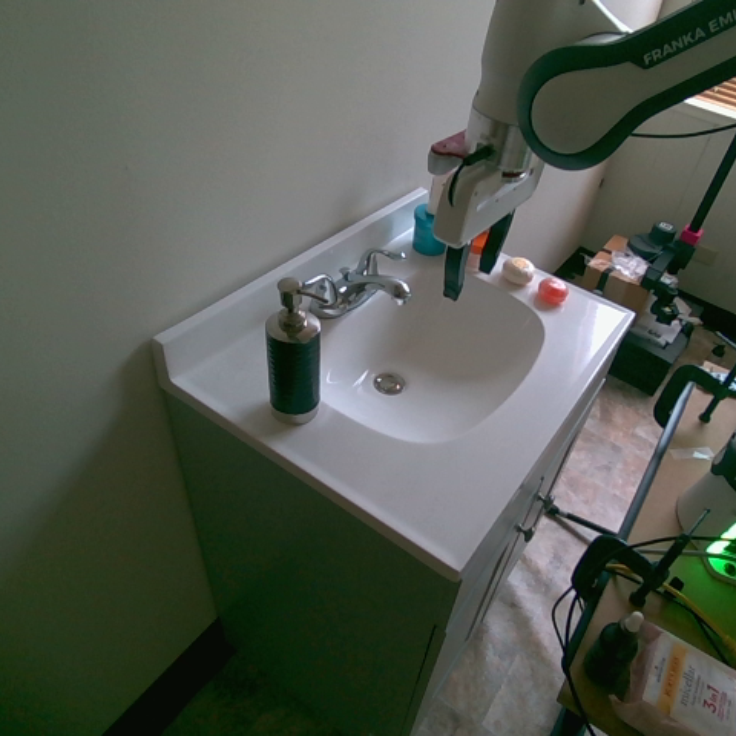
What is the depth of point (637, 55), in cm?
46.7
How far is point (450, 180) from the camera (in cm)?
61.4
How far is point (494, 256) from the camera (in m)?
0.80
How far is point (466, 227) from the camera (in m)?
0.66
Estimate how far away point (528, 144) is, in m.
0.55
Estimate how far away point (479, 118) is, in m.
0.63
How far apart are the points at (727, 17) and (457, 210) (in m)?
0.28
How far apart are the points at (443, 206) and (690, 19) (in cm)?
27.6
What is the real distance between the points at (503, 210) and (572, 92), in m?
0.23
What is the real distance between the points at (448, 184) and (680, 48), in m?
0.25
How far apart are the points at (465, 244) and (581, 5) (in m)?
0.26
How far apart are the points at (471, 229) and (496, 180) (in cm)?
5.8
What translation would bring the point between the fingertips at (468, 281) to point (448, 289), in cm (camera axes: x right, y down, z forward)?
-2.7, 1.5, -3.7
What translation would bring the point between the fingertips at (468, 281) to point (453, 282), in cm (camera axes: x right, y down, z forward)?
-2.2, 0.9, -4.9
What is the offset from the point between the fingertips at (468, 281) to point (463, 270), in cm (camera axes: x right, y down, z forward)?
-1.0, -0.4, -6.3
